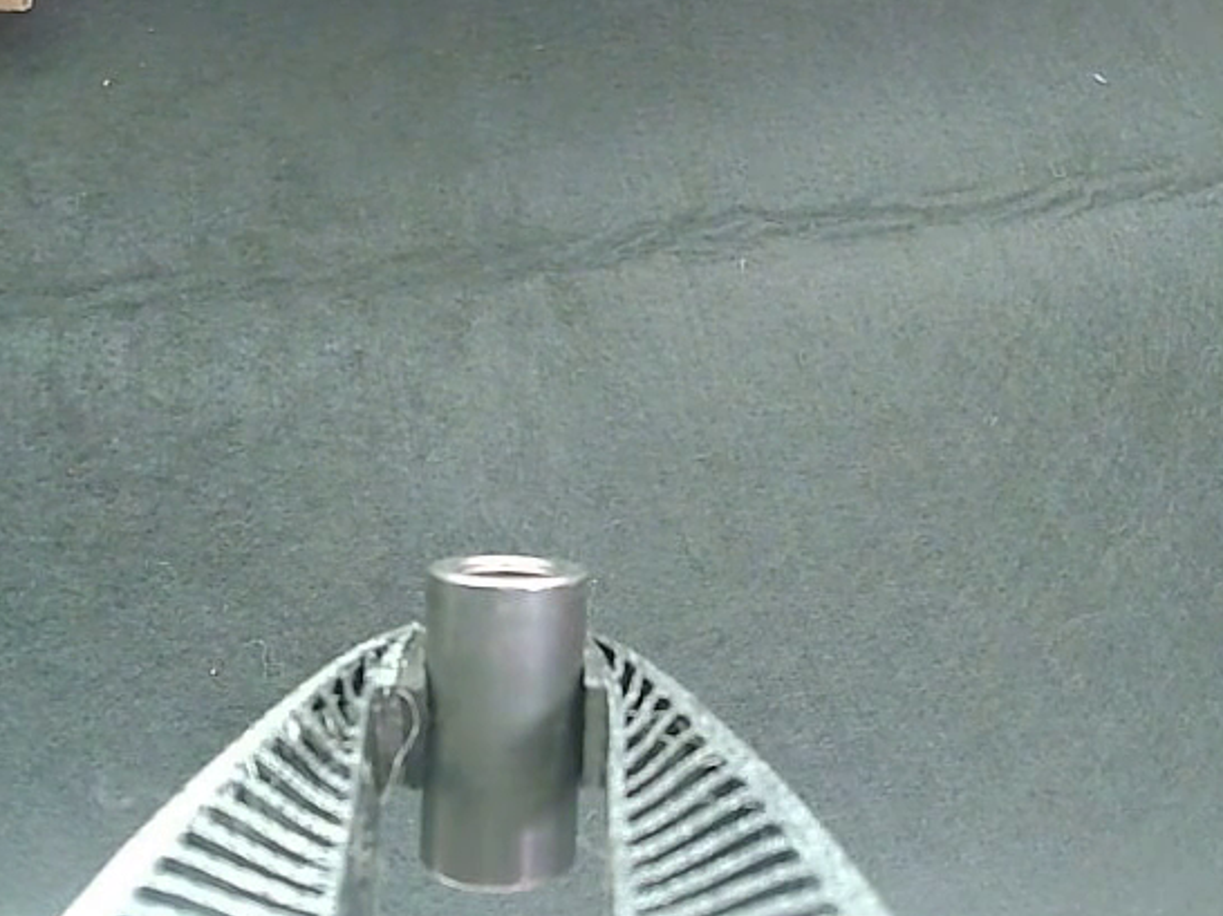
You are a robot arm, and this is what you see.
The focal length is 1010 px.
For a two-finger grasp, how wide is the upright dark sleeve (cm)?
1.9 cm
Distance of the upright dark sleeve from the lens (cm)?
12.0 cm
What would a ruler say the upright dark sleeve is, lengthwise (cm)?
4.0 cm
